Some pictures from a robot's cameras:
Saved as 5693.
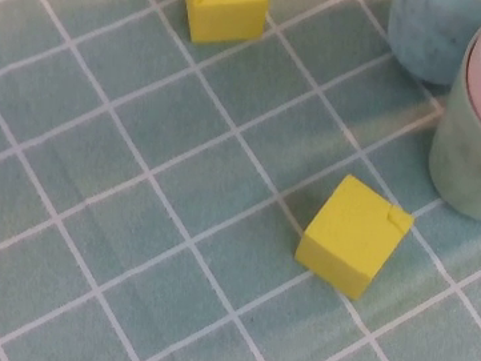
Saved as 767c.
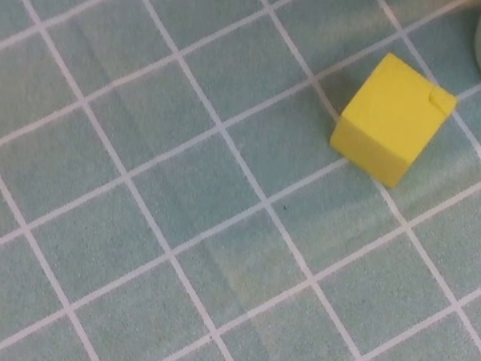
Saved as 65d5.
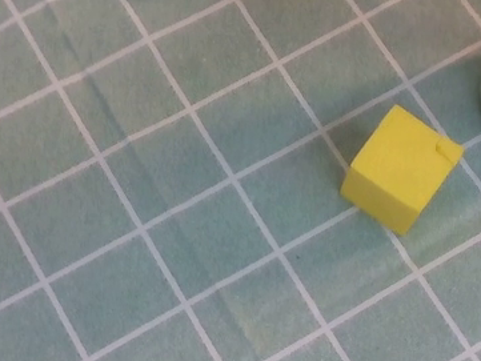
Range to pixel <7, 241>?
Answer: 35.7 cm
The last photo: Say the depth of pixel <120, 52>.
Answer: 38.9 cm
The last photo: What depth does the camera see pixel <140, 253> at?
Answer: 35.6 cm
